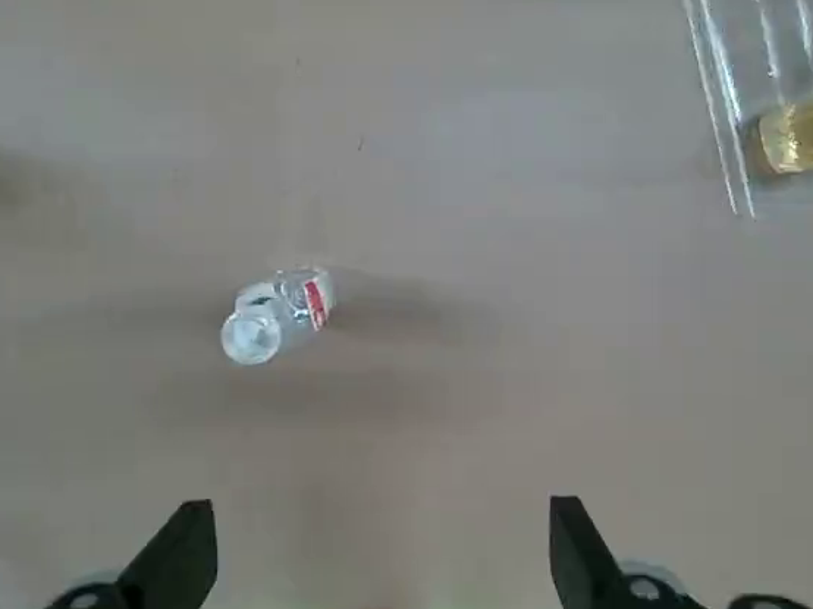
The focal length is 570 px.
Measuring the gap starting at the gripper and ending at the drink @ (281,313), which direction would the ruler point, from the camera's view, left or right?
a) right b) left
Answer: b
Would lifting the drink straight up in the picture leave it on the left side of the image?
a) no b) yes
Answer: b
